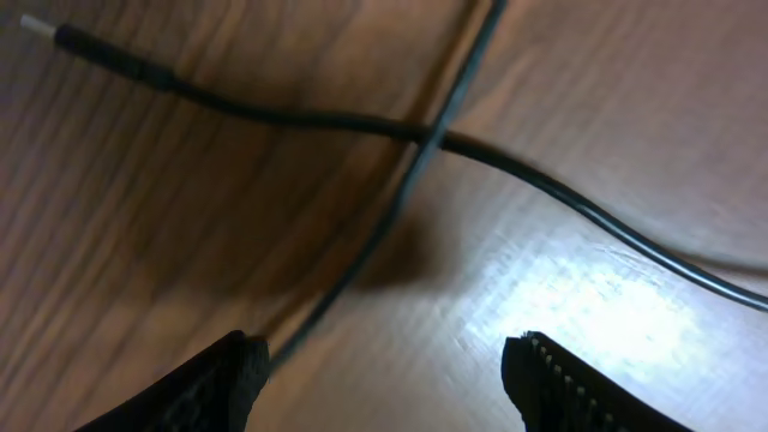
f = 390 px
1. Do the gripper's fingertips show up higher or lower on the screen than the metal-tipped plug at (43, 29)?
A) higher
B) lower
B
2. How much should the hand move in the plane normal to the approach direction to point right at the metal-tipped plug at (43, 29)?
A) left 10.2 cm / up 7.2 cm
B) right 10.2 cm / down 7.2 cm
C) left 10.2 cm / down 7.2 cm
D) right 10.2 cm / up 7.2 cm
A
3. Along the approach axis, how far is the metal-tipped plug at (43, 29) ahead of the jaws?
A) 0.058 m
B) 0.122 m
A
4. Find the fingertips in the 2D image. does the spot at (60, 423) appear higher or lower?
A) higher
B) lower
B
